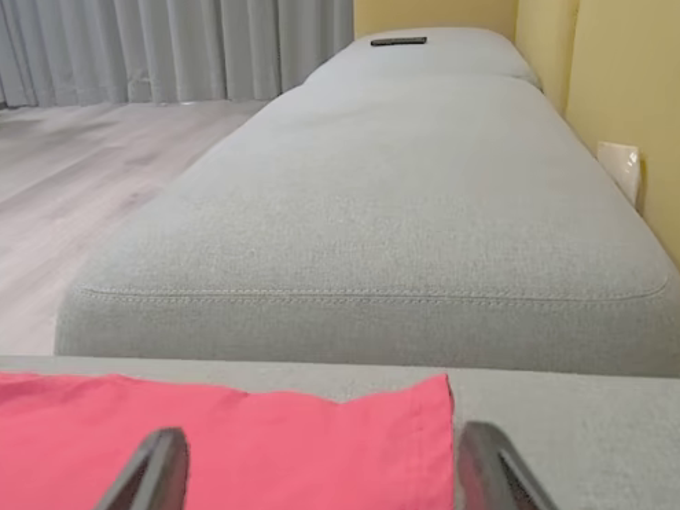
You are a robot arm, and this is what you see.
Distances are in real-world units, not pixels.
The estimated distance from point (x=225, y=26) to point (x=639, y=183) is 11 ft.
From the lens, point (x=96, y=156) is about 9 ft away.
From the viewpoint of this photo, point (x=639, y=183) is 3 ft away.
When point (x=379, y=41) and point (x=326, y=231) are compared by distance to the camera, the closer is point (x=326, y=231).
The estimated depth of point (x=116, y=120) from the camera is 11 ft.
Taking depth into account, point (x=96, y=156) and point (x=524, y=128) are 7 ft apart.
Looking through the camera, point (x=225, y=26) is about 12 ft away.
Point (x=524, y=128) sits 3 ft from the camera.
